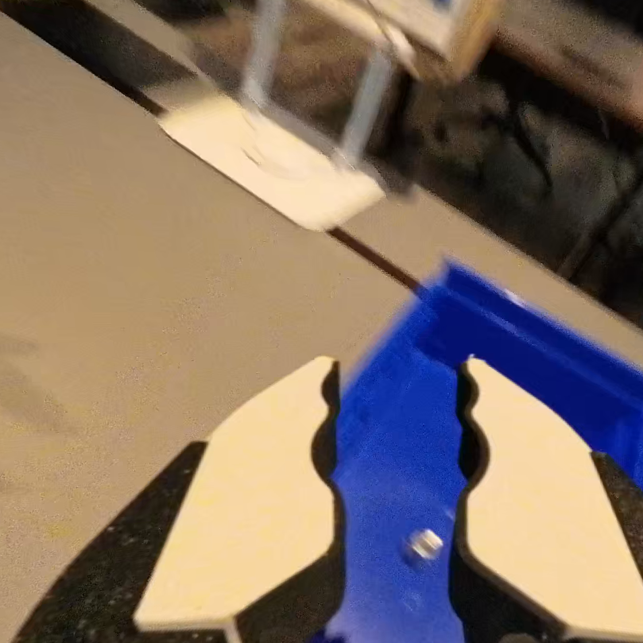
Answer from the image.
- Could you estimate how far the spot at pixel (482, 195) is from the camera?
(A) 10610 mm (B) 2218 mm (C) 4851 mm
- B
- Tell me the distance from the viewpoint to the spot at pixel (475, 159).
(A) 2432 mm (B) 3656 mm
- A
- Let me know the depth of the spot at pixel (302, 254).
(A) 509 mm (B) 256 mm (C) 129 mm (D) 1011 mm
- A
